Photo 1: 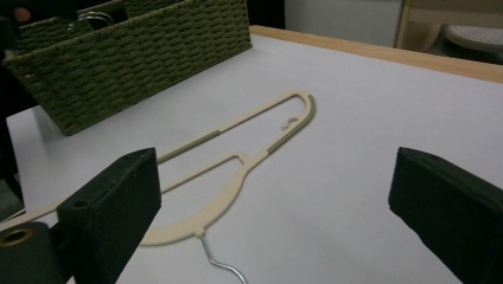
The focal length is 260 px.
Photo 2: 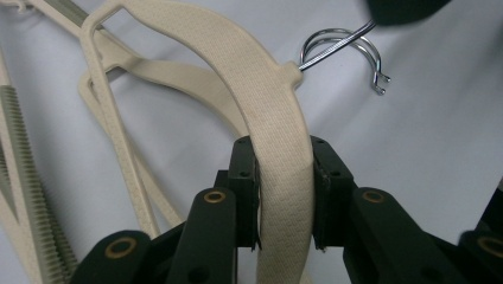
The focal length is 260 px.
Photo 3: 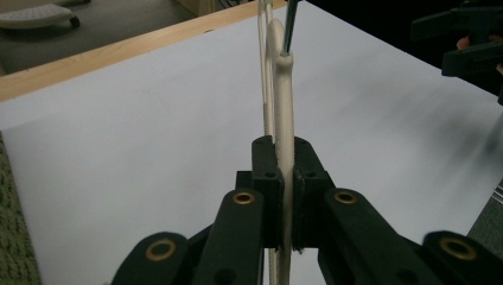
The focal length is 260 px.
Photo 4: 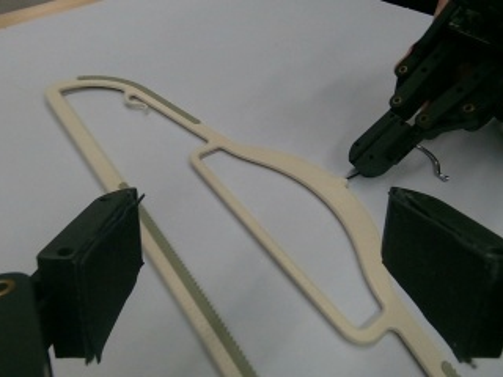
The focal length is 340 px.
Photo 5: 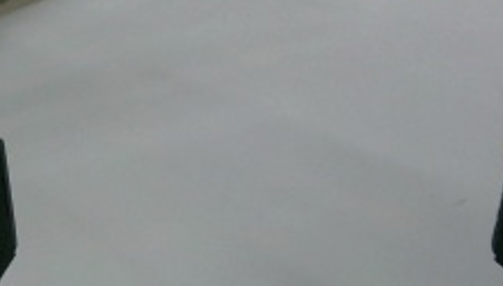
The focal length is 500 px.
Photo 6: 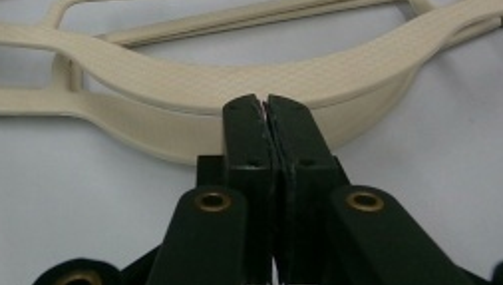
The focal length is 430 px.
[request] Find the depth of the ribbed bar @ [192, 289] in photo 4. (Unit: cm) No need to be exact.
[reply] Depth: 17 cm.
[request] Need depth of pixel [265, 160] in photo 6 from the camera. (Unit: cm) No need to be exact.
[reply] 8 cm from the camera.
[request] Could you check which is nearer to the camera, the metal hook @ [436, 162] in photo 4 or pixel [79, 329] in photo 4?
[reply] Pixel [79, 329] in photo 4 sits closer.
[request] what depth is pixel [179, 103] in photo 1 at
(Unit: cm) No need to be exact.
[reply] Pixel [179, 103] in photo 1 sits about 40 cm away.
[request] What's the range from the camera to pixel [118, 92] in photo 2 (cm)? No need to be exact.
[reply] That's 15 cm.
